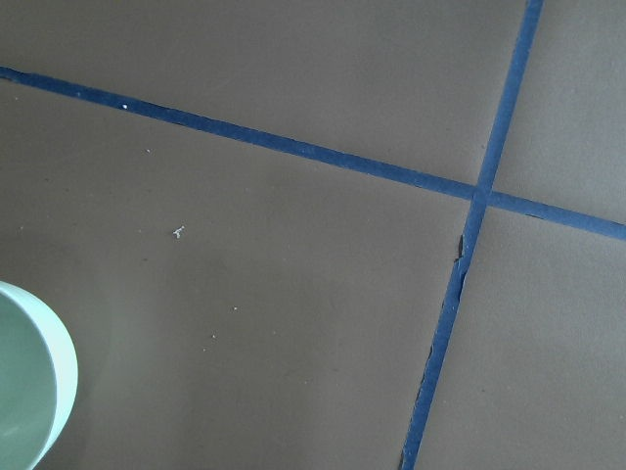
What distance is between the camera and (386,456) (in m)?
0.304

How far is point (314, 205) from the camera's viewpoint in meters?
0.308

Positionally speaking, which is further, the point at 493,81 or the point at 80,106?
the point at 80,106

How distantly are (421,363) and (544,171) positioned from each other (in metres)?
0.151

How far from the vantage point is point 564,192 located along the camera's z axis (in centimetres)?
29.6

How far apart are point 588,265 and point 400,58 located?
7.26 inches

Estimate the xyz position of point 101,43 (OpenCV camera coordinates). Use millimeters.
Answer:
(-150, -134, 318)

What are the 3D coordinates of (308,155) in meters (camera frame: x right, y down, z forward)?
(-0.004, -0.053, 0.308)

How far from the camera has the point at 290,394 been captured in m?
0.309

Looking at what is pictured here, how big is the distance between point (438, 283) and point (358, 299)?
0.054 meters

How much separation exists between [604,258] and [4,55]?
0.438 metres

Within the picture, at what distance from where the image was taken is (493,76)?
0.299 metres

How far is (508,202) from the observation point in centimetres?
29.8

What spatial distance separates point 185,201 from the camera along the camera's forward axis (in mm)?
314

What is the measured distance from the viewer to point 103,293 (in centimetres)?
31.8

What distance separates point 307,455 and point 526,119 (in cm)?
26.8

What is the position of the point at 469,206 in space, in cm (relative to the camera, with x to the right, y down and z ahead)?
(10.3, -1.8, 30.0)

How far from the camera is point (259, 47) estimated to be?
31.0cm

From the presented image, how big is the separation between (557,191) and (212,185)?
0.230m
